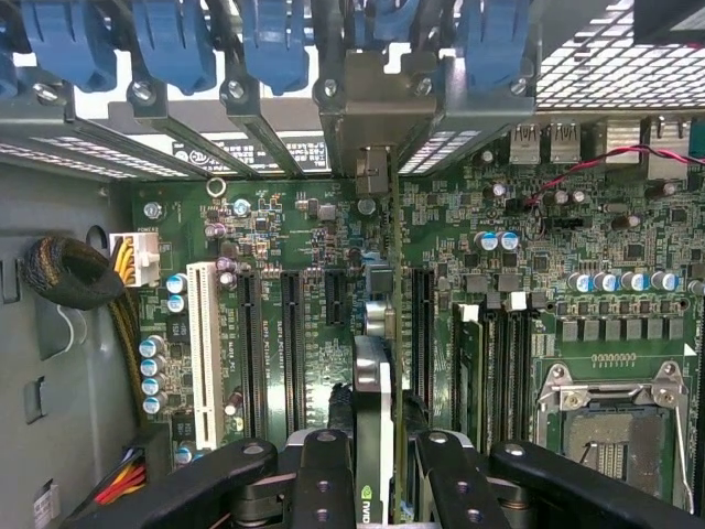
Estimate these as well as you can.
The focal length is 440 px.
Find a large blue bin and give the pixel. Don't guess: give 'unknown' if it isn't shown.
unknown
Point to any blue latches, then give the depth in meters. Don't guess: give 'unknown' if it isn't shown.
(274,43), 0.080 metres
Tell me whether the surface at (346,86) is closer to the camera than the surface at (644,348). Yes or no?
yes
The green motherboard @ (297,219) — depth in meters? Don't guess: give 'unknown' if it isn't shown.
0.204 metres from the camera.
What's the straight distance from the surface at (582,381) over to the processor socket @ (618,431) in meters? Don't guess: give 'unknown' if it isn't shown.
Best guess: 0.032 metres.
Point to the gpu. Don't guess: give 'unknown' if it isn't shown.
(373,386)
